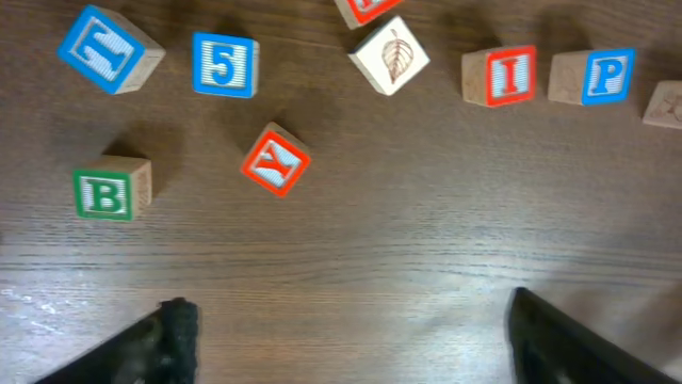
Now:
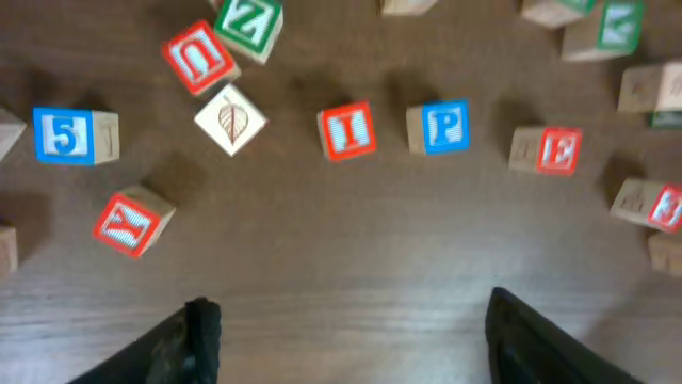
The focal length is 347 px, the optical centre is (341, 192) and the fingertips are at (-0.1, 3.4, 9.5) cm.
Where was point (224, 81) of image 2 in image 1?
[392, 12]
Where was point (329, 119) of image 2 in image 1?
[492, 62]
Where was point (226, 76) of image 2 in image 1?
[395, 6]
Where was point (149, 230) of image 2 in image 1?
[296, 172]
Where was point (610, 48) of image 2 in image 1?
out of view
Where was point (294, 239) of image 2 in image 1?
[419, 186]
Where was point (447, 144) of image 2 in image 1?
[604, 95]
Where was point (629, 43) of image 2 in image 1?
out of view
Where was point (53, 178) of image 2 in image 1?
[189, 110]
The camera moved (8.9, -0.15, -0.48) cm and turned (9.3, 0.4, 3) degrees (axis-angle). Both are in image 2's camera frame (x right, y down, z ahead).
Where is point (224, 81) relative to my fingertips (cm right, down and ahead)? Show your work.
Match in image 1: (392, 12)
Lens distortion: small
Without the rotation = (392, 12) rotated by (-9.3, -0.4, -3) degrees = (379, 76)
Parallax in x = 379 - 224 = 155 px
Pixels from centre = 379 - 341 = 38 px
Depth = (focal length × move right - pixels from centre × move ahead) / parallax = (347 × 8.9 - 38 × (-0.48)) / 155 = (3088.3 - (-18.24)) / 155 = 3106.54 / 155 = 20.0 cm
Right of the camera = (x - centre x) × depth / focal length = (224 - 341) × 20.0 / 347 = -6.7 cm
Down from the camera = (y - centre y) × depth / focal length = (81 - 192) × 20.0 / 347 = -6.4 cm
From the fingertips = (right, down, depth) - fingertips = (-6.7, -6.4, 20.0) - (-0.1, 3.4, 9.5) = (-6.6, -9.8, 10.5) cm
Would closing now pinch that exact spot? no
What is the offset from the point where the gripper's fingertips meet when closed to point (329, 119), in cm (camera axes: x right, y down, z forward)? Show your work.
Match in image 1: (492, 62)
Lens distortion: small
Without the rotation = (492, 62) rotated by (-9.3, -0.4, -3) degrees = (477, 116)
Parallax in x = 477 - 329 = 148 px
Pixels from centre = 477 - 341 = 136 px
Depth = (focal length × move right - pixels from centre × move ahead) / parallax = (347 × 8.9 - 136 × (-0.48)) / 148 = (3088.3 - (-65.28)) / 148 = 3153.58 / 148 = 21.3 cm
Right of the camera = (x - centre x) × depth / focal length = (329 - 341) × 21.3 / 347 = -0.7 cm
Down from the camera = (y - centre y) × depth / focal length = (119 - 192) × 21.3 / 347 = -4.5 cm
From the fingertips = (right, down, depth) - fingertips = (-0.7, -4.5, 21.3) - (-0.1, 3.4, 9.5) = (-0.6, -7.9, 11.8) cm
Would closing now pinch that exact spot? no
